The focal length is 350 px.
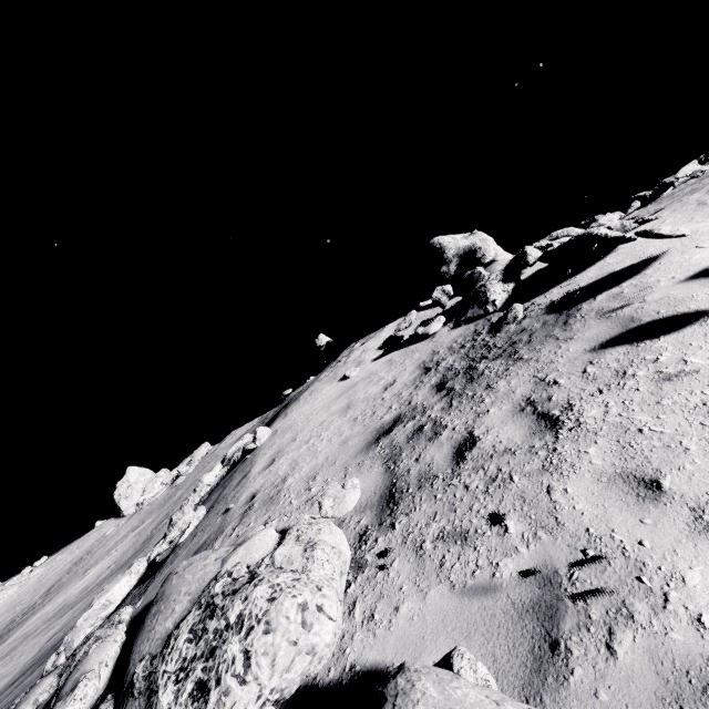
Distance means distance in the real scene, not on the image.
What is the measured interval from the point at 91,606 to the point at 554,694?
9.64 m

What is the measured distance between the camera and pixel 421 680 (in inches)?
77.0

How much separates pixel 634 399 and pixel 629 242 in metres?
6.64

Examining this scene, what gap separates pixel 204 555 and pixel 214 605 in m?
1.21

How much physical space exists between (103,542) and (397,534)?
28.3 meters

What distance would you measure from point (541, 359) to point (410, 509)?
3160 millimetres

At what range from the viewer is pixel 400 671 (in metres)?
2.09

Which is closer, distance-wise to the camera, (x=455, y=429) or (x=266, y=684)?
(x=266, y=684)

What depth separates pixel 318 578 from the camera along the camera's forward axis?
281cm

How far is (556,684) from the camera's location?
197cm

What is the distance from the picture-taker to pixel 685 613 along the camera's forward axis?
74.8 inches

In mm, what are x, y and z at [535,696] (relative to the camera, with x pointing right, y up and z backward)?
(1013, -1912, -1983)

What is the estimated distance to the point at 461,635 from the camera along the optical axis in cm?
252

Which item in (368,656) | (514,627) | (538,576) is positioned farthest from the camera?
(368,656)

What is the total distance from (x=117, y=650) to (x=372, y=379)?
7259mm

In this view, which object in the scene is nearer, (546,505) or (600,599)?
(600,599)

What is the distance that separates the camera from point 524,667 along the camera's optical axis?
83.9 inches

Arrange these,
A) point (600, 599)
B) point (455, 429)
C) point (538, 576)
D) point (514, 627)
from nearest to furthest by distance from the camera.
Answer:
point (600, 599) < point (514, 627) < point (538, 576) < point (455, 429)

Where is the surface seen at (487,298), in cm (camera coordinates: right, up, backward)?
(348, 146, -925)

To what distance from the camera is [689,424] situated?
9.61 ft

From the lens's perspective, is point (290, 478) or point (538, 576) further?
point (290, 478)

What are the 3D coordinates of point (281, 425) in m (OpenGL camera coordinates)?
(-2.26, -2.23, -11.06)

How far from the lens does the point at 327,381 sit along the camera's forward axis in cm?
1305
